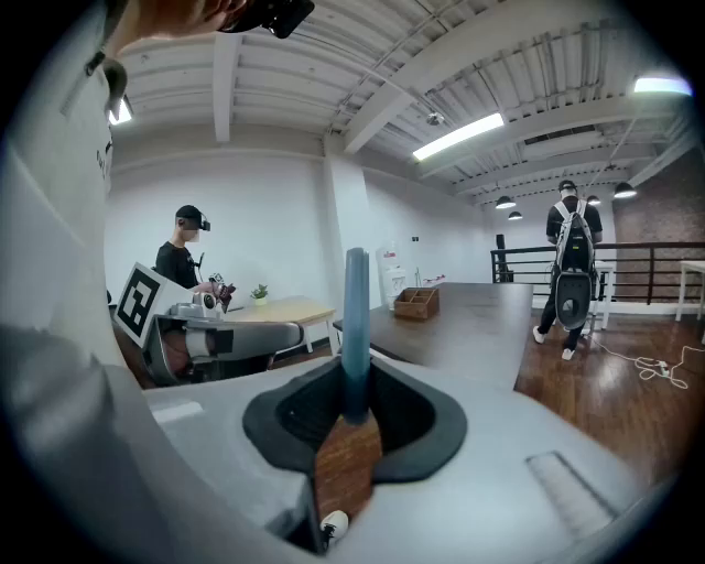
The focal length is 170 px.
Say the depth of the spot at pixel [294, 131].
[A] 3.4 ft
[B] 10.0 ft
[C] 5.9 ft
=> C
Say the depth of the spot at pixel [402, 357].
[A] 1.6 ft
[B] 2.9 ft
[C] 0.9 ft
=> A
Say the depth of the spot at pixel [294, 293].
[A] 4.3 ft
[B] 2.7 ft
[C] 6.7 ft
=> C
Say the depth of the spot at pixel [433, 231].
[A] 19.1 ft
[B] 11.9 ft
=> B
Say the depth of the spot at pixel [413, 226].
[A] 6.5 ft
[B] 10.7 ft
[C] 2.4 ft
[D] 3.9 ft
=> B
Say the depth of the spot at pixel [210, 197].
[A] 4.8 ft
[B] 2.3 ft
=> A
